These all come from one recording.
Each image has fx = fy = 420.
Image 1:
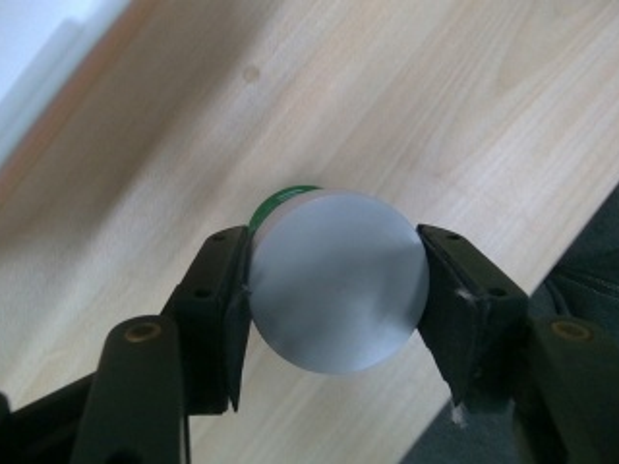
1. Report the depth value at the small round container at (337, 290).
0.090 m
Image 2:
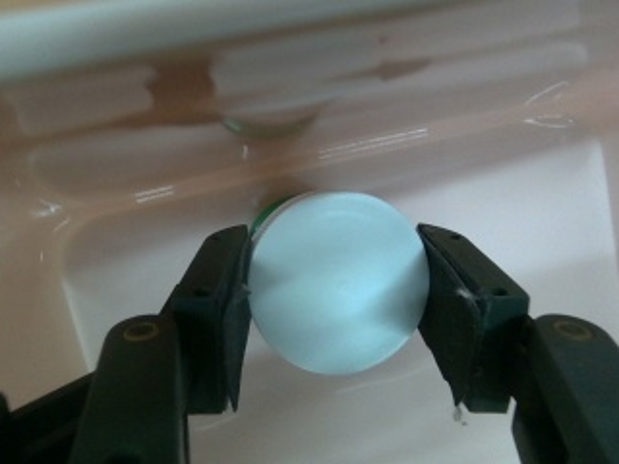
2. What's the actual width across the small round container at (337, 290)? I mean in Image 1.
0.040 m
